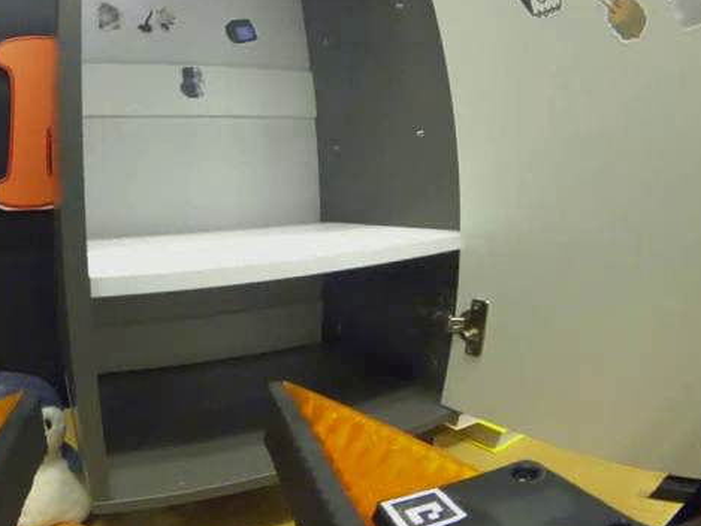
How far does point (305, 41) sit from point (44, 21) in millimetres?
468

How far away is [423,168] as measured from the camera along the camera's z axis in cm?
56.6

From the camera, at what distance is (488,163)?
48.6cm

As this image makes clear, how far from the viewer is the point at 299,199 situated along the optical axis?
790 millimetres

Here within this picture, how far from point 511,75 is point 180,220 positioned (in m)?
0.491

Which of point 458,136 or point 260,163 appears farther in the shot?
point 260,163

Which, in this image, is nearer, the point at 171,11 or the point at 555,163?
the point at 555,163

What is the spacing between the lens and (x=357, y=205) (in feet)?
2.232

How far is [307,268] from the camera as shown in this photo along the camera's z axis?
392 mm

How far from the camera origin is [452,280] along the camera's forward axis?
22.51 inches

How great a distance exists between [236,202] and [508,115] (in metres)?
0.432

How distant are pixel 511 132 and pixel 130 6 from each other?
548 millimetres

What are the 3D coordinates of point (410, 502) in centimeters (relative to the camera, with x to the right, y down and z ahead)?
(1.6, 5.0, 7.9)

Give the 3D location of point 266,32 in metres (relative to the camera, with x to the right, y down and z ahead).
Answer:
(-0.114, -0.423, 0.702)

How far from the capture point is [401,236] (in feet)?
1.673

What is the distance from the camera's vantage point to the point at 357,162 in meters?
0.661

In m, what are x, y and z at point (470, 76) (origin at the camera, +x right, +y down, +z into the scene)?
(0.143, -0.210, 0.477)

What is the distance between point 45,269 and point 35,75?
1.274ft

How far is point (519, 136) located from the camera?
1.477ft

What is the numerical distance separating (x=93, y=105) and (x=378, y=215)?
41.7 centimetres
